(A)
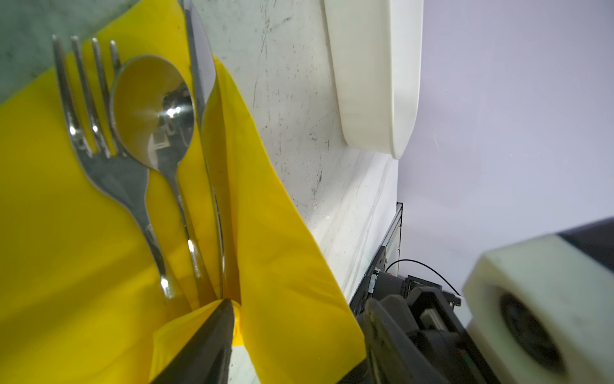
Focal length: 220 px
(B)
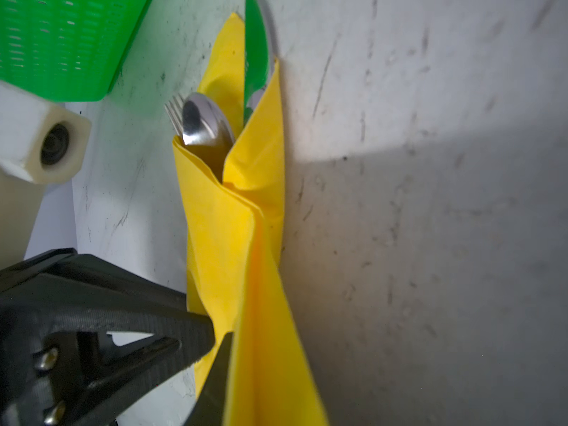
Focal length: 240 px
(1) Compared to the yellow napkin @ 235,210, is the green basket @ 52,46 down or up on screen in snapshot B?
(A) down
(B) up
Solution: B
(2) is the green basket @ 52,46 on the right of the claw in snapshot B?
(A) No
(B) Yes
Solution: A
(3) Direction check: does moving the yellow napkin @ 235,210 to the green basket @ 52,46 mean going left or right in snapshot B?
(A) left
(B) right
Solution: A
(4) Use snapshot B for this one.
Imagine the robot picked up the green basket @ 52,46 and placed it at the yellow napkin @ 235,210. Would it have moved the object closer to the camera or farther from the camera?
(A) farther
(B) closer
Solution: B
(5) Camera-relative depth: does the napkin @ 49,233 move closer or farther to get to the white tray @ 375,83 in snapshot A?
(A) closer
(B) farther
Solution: B
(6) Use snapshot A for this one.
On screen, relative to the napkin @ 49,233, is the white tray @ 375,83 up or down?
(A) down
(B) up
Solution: B
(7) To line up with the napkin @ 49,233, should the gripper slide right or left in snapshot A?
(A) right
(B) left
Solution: B
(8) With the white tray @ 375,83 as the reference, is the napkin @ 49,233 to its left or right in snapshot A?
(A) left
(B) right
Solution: A
